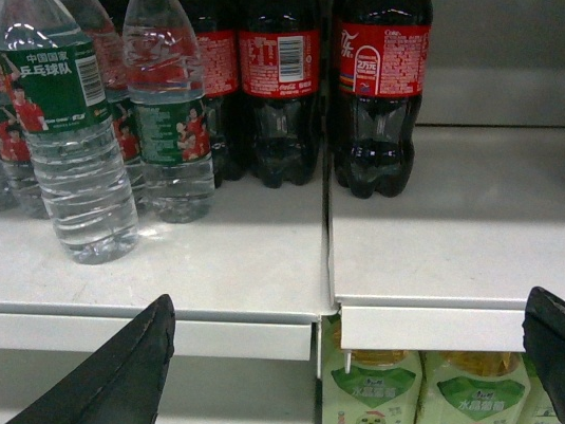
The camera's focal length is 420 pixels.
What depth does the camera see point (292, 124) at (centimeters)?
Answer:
Around 42.3 centimeters.
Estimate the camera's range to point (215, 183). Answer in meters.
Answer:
About 0.456 meters.
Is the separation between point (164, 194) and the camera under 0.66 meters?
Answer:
yep
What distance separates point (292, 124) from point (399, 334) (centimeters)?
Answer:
Approximately 22.9 centimeters.
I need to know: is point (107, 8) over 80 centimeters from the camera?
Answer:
nope
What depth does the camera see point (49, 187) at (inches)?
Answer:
Depth: 12.7 inches.
